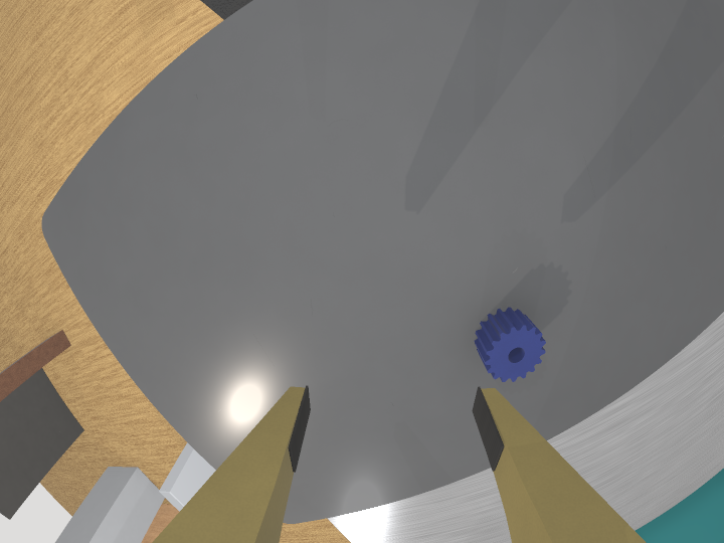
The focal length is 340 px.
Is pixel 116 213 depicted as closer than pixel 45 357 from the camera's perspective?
Yes

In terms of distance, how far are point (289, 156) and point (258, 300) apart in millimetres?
81

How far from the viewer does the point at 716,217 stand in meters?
0.151

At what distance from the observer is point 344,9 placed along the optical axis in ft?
0.439

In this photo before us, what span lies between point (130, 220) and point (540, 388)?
28.9 centimetres

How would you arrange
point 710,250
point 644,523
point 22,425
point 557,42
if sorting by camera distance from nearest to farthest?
point 557,42
point 710,250
point 644,523
point 22,425

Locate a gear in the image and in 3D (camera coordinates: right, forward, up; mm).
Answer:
(506,338), at (74, 160, -34)

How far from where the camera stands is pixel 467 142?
153 mm

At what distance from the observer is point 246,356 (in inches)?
7.76

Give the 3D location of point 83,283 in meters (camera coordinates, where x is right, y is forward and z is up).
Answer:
(-0.205, 0.188, -0.009)

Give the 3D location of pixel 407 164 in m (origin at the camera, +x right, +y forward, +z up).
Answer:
(0.022, 0.158, 0.053)

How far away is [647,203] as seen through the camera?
0.508ft

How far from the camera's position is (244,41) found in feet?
0.459

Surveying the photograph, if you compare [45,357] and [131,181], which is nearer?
[131,181]

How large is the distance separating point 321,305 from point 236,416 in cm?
11.4

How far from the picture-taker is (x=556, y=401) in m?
0.201

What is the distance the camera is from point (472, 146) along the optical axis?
0.154 meters

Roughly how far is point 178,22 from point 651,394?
4.557 ft
